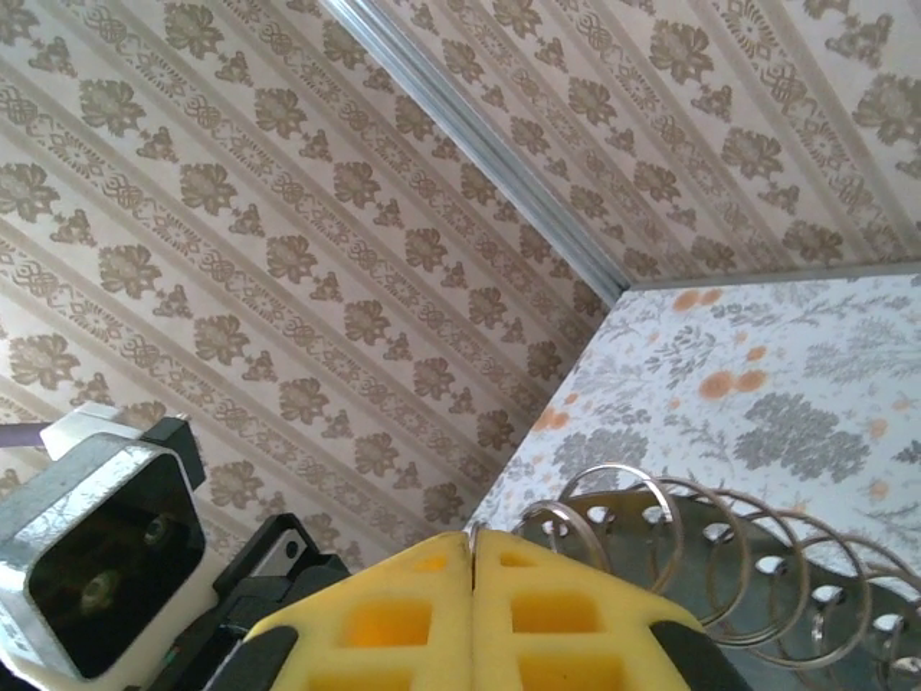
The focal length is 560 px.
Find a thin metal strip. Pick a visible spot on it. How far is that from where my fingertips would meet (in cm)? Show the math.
Where the fingertips would meet: pixel (471, 559), depth ≈ 9.3 cm
Thin metal strip: pixel (371, 28), depth ≈ 77.2 cm
Ahead = object depth − fingertip depth = 77.2 − 9.3 = 67.9 cm
Right of the fingertips ≈ -12.9 cm
Down from the fingertips ≈ -47.4 cm
Distance = √(ahead² + right² + down²) = √(67.9² + (-12.9)² + (-47.4)²) = 83.8 cm
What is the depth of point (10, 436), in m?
0.171
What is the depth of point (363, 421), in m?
0.820
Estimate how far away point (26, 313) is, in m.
0.646
